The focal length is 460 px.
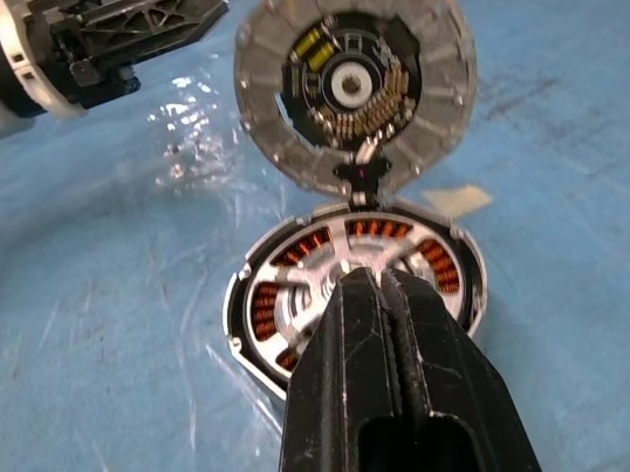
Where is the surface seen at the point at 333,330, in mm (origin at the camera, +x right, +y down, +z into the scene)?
(3, 15, 75)

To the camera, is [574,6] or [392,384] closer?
[392,384]

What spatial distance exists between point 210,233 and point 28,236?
151 mm

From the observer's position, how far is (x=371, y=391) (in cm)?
6.4

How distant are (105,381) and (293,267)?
106 mm

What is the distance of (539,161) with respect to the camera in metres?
0.237

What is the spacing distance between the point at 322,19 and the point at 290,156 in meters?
0.052

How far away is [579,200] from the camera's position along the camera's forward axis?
20.9 centimetres

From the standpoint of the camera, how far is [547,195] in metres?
0.217

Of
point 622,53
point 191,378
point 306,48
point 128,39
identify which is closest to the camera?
point 306,48

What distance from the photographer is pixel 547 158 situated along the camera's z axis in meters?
0.237

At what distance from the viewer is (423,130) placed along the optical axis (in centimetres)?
17.4

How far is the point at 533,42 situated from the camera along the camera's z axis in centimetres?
33.5

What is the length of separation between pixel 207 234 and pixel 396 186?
0.411ft

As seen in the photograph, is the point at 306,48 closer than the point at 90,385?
Yes

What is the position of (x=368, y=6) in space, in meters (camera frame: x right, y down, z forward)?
(0.018, -0.079, 0.158)

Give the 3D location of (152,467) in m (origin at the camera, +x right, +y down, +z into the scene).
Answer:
(-0.060, 0.086, 0.172)

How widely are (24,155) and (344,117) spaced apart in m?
0.389

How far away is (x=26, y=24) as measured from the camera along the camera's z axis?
0.789 feet

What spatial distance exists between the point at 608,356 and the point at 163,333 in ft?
0.600

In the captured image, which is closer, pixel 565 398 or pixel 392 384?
pixel 392 384

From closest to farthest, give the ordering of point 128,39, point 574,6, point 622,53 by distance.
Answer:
point 128,39
point 622,53
point 574,6

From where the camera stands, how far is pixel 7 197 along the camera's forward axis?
38.1 centimetres
